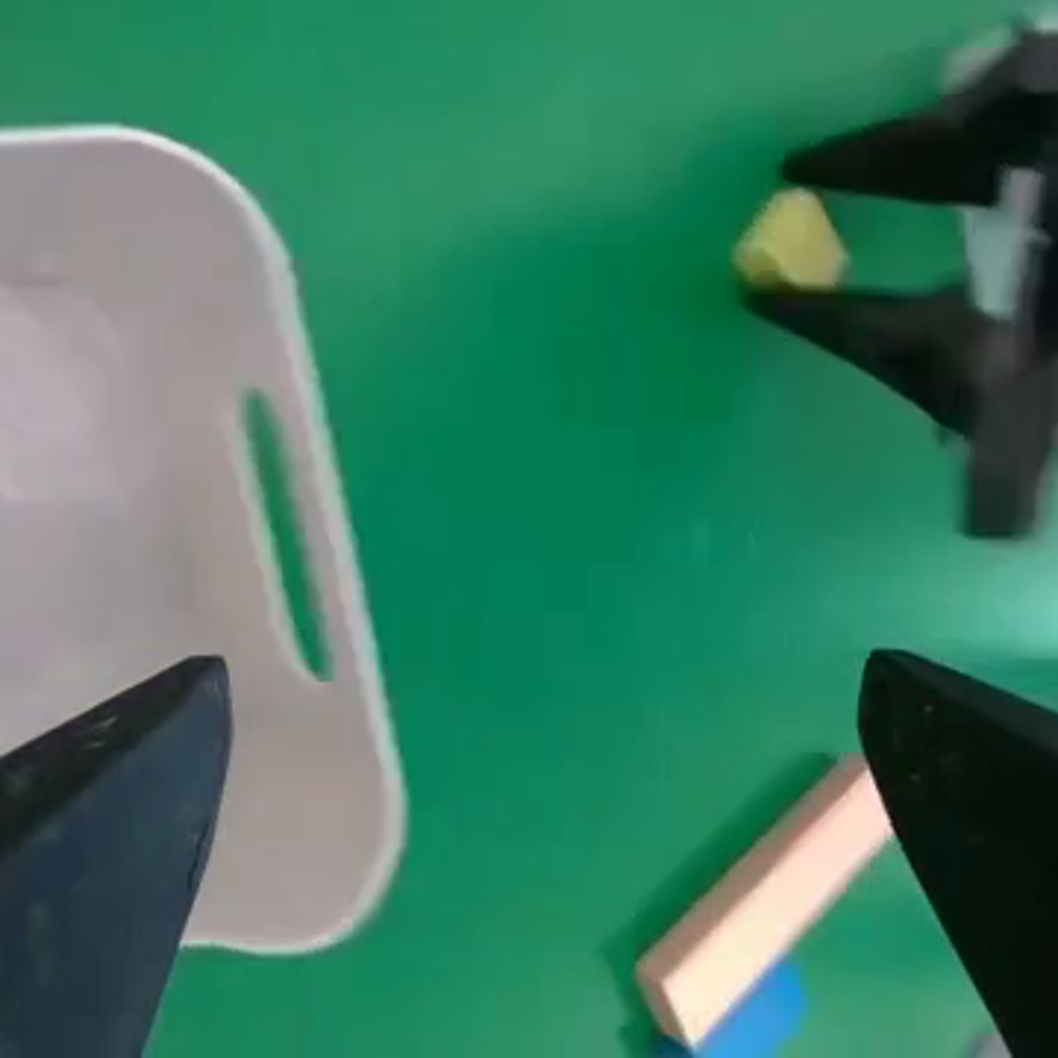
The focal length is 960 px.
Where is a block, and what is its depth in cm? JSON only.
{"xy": [783, 883], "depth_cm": 33.4}
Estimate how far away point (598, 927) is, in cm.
31.5
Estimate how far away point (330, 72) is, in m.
0.25
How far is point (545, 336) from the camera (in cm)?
29.0
